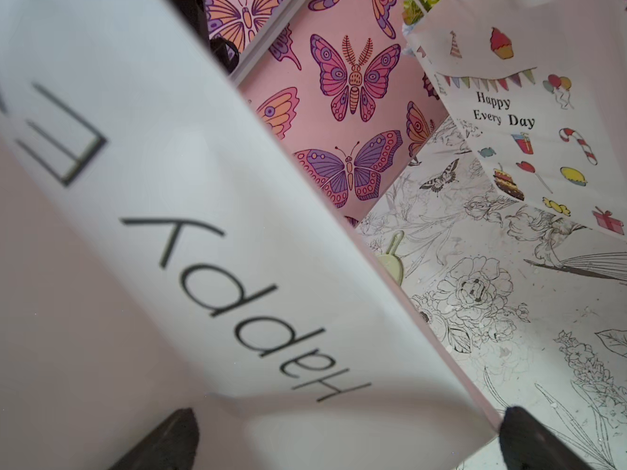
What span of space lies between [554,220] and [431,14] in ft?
0.930

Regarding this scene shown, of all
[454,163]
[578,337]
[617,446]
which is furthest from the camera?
[454,163]

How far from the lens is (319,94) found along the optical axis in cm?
72.4

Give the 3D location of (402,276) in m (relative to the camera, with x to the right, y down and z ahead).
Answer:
(0.160, 0.069, 0.542)

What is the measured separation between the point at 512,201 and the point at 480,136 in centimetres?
12.8

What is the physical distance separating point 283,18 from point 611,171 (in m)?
0.611

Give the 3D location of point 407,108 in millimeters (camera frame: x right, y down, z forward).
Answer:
(239, -296, 785)

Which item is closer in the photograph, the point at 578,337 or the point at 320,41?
the point at 578,337

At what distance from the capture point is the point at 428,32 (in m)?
0.328

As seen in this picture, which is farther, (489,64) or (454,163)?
(454,163)

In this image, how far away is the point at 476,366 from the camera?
36.0 centimetres

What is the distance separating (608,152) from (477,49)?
14.0 centimetres

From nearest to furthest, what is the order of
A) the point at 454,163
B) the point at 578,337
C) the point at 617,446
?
the point at 617,446 < the point at 578,337 < the point at 454,163

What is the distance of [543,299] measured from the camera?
0.343 m

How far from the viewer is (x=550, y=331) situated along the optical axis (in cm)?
31.8

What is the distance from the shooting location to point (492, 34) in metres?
0.253

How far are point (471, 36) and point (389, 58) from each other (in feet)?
1.685

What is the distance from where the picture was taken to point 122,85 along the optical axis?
0.187 ft

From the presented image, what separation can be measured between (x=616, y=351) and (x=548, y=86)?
9.36 inches

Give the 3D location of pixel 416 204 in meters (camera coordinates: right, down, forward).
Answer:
(0.213, -0.058, 0.633)

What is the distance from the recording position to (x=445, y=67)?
34.7 centimetres

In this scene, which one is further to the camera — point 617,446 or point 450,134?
point 450,134

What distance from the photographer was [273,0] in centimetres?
65.0
